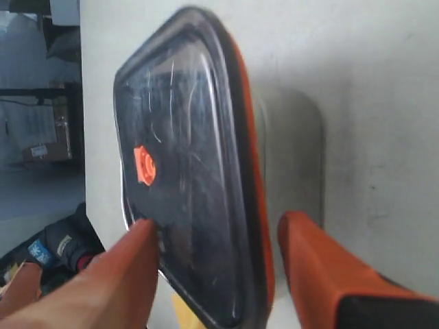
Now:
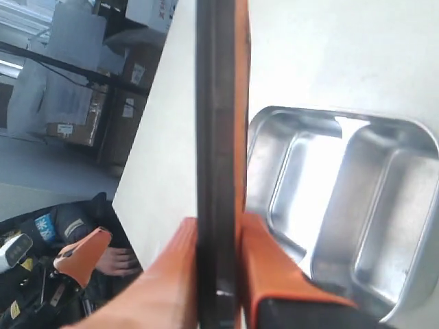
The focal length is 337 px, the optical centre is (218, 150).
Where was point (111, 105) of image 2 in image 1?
[75, 112]
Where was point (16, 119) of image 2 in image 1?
out of view
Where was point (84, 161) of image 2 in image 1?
[73, 174]
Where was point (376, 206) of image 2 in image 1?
hidden
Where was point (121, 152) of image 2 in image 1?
hidden
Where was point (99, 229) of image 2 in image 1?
[25, 266]
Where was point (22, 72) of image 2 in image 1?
out of view
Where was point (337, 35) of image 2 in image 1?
out of view
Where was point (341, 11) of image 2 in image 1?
out of view
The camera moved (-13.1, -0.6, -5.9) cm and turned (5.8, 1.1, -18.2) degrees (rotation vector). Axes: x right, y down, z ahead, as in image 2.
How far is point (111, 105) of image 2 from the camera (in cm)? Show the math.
Match in image 1: (75, 112)
Lens distortion: small
Corrected for the turn = (75, 112) rotated by (-5.8, -1.1, 18.2) degrees = (83, 102)
Parallax in x = 83 - 111 = -28 px
Pixels from centre = 83 - 218 = -135 px
Depth = (focal length · move right - pixels from centre · move ahead) / parallax = (337 · (-13.1) - (-135) · (-5.9)) / (-28) = (-4414.7 - 796.5) / (-28) = -5211.2 / (-28) = 186.1 cm
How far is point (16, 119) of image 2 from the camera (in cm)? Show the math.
Match in image 1: out of view, so can't triangulate
Depth ≈ 182.1 cm
